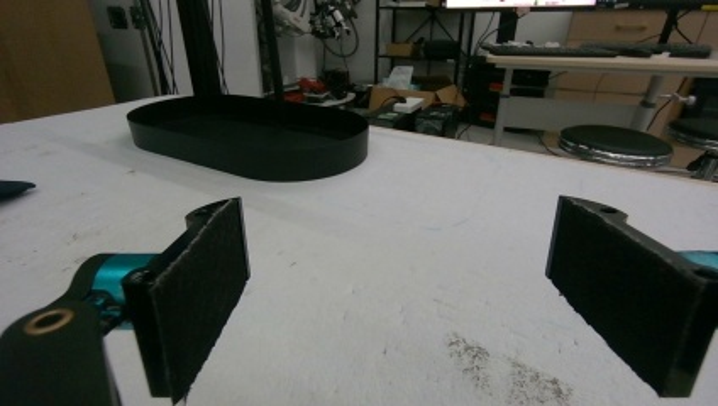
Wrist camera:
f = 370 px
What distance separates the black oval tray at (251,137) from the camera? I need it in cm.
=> About 43.6 cm.
